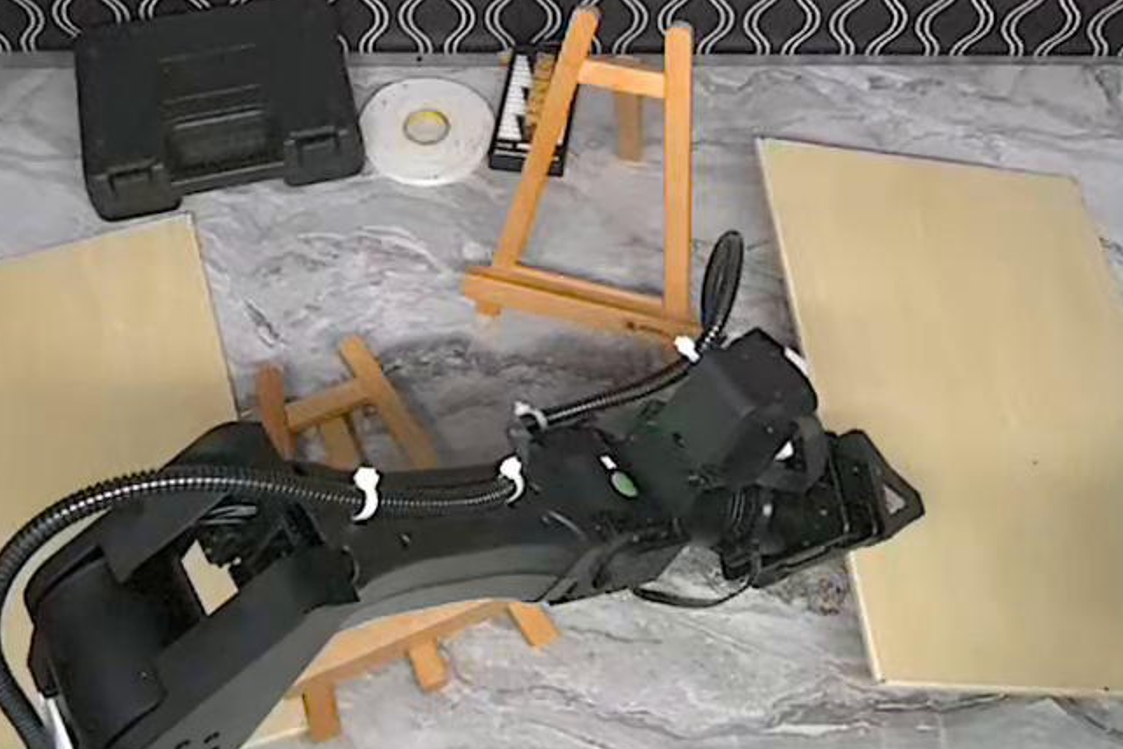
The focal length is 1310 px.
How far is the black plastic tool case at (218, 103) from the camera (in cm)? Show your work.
Physical size ≈ 23.1 cm
Opposite edges: (85, 128), (350, 78)
Apparent size = sqrt((350 - 85)^2 + (128 - 78)^2) = 270 px
Depth = focal length * physical size / apparent size = 1310 * 23.1 / 270 = 112.1 cm
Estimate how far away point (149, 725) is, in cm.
48.0
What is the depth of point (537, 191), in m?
0.991
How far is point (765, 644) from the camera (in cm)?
89.2
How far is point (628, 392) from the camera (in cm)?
70.5
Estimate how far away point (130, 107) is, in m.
1.132
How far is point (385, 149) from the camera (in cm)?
114.4
